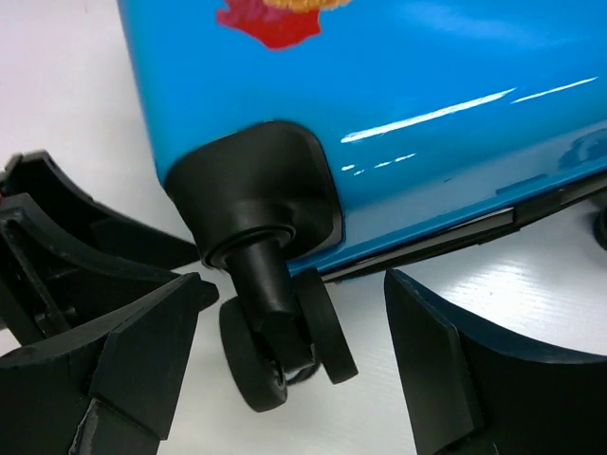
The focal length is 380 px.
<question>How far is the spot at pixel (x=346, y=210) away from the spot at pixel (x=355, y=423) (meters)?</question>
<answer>Straight line: 0.223 m.</answer>
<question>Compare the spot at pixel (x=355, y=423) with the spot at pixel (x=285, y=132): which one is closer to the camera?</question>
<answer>The nearer one is the spot at pixel (x=285, y=132).</answer>
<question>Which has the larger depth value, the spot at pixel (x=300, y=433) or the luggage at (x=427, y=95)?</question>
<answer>It would be the spot at pixel (x=300, y=433).</answer>
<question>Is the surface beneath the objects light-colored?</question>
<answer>Yes, the surface is a pale whitish color.</answer>
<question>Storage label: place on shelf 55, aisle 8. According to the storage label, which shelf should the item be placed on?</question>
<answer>Shelf 55</answer>
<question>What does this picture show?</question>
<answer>A close-up of a shiny blue suitcase-like object with a black corner piece and wheels, with black gripper fingers near it on a pale surface.</answer>
